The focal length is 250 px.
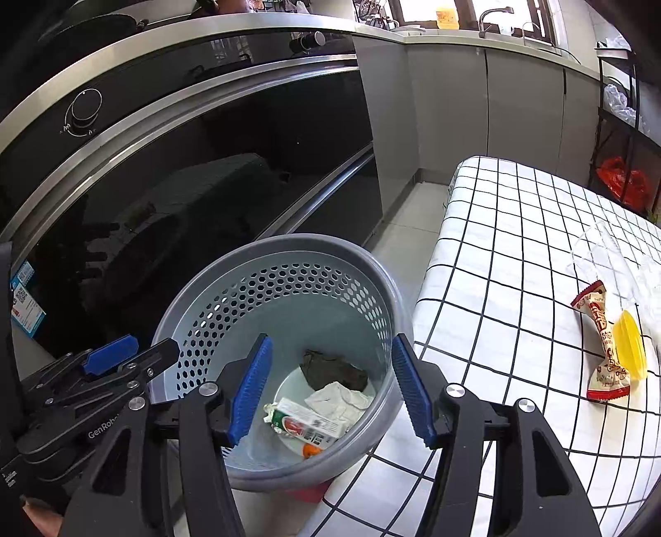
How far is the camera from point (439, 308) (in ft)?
0.693

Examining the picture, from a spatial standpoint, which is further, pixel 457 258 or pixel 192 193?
pixel 192 193

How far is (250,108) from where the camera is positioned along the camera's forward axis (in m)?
0.336

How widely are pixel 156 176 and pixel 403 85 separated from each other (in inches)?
39.04

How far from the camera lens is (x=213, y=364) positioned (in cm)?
30.3

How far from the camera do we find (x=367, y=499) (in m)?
0.121

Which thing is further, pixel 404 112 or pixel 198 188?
pixel 404 112

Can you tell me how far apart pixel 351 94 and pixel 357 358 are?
0.640 metres

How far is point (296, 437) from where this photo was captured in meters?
0.354

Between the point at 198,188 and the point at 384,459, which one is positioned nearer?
the point at 384,459

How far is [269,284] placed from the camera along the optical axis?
0.337 meters

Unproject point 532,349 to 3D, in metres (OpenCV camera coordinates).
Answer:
(0.171, 0.057, 0.162)

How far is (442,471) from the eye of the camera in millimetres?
42

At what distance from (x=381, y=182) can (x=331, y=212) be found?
0.315m

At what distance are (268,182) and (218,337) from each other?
0.284 metres

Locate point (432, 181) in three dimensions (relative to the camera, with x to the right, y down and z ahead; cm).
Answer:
(52.0, -52.5, 117.5)

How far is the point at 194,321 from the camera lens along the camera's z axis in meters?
0.283

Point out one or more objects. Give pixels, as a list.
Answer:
- dark oven glass (198, 198)
